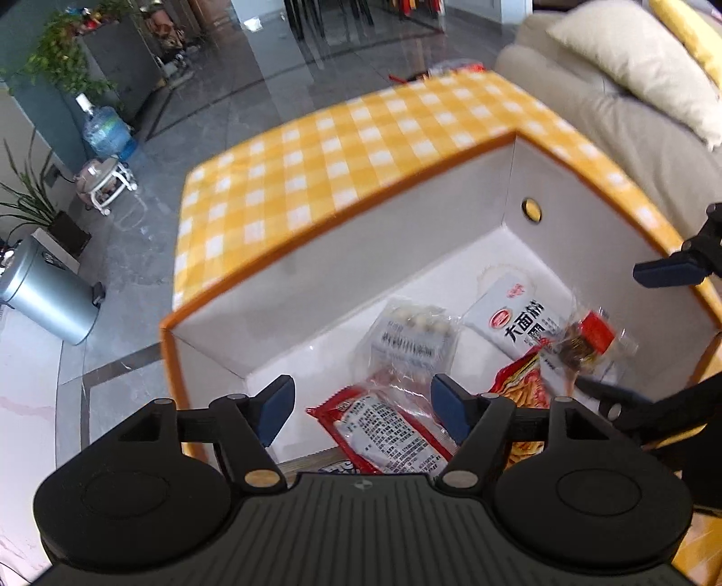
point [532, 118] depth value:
388 millimeters.
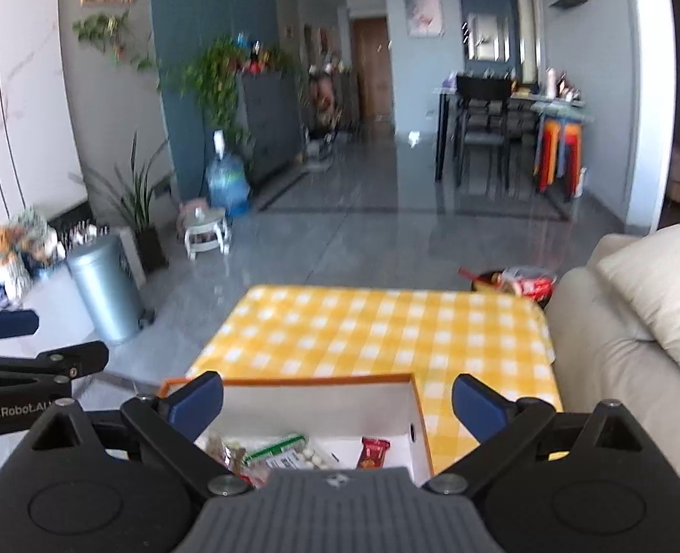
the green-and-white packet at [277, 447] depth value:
409 millimeters.
